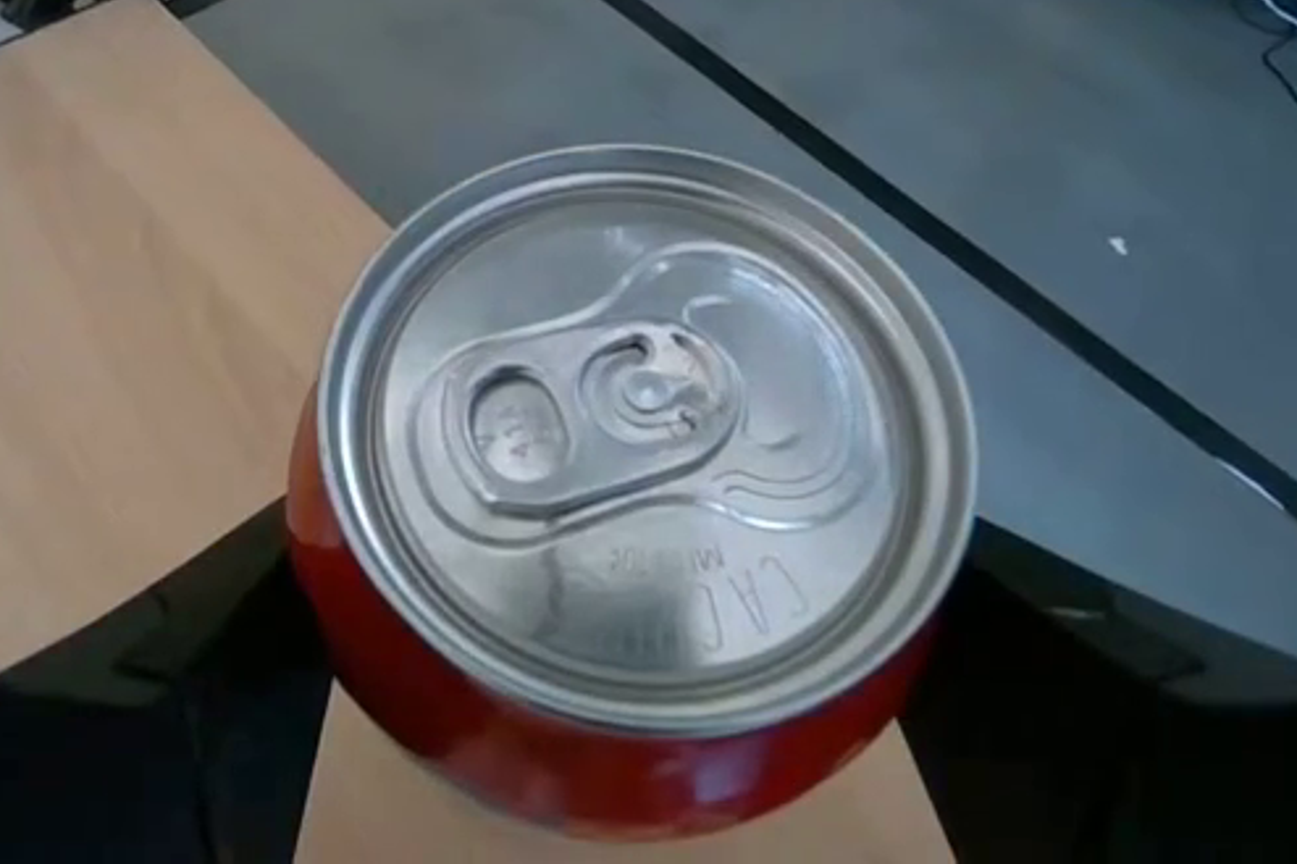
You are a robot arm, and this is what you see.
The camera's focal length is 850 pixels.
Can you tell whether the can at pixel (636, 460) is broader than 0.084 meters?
no
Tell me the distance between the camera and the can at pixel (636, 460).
0.071 meters
